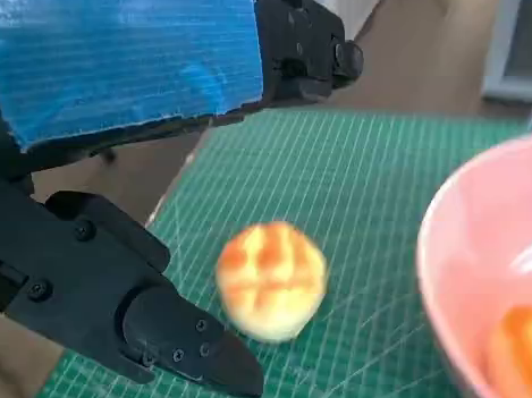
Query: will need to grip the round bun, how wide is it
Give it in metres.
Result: 0.075
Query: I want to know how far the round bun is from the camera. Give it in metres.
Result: 0.285
